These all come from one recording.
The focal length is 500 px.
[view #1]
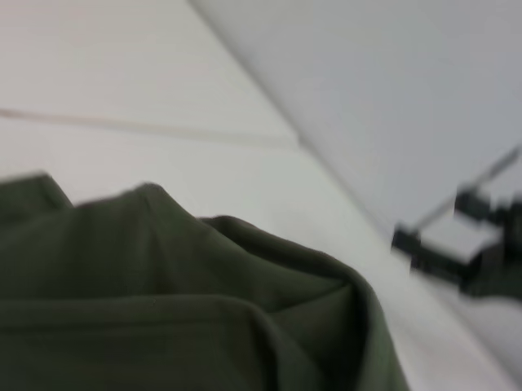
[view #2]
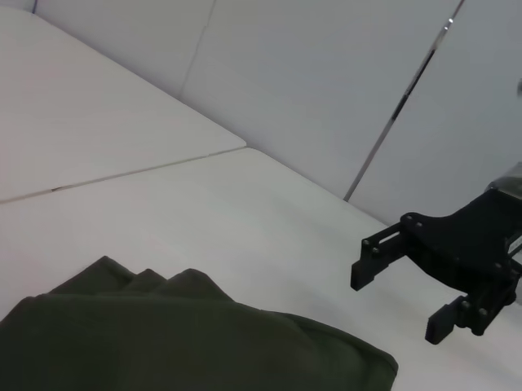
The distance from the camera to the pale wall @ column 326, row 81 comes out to 84.7 cm.
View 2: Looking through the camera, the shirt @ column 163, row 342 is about 36.4 cm away.
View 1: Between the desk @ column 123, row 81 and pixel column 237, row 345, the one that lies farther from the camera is the desk @ column 123, row 81.
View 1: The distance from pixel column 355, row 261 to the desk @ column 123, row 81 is 29.4 cm.
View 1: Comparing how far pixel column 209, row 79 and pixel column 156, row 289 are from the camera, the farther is pixel column 209, row 79.
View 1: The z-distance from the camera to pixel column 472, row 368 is 53.4 cm.
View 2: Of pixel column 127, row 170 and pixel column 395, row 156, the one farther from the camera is pixel column 395, row 156.
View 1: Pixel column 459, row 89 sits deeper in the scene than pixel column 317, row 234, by 11.7 cm.
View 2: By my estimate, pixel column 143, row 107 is 82.3 cm from the camera.
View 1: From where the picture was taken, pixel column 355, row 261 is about 52.7 cm away.
